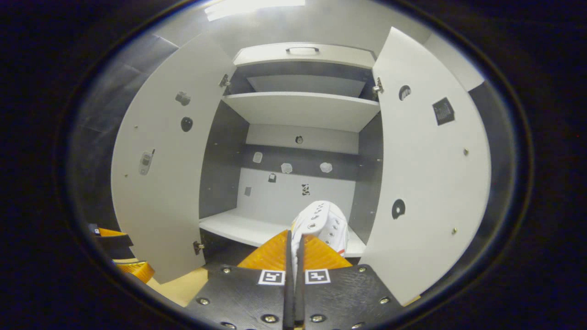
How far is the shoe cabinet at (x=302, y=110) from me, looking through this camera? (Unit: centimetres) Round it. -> 48 centimetres, roughly.
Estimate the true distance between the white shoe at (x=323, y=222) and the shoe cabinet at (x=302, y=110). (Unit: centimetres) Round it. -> Just about 45 centimetres.
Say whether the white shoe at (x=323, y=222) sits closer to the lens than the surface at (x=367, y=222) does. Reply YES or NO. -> YES.
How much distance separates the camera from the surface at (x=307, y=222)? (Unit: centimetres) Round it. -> Looks like 14 centimetres.
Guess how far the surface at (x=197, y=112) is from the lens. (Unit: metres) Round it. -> Its depth is about 0.31 metres.
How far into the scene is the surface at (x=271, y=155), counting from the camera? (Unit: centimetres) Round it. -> About 65 centimetres.
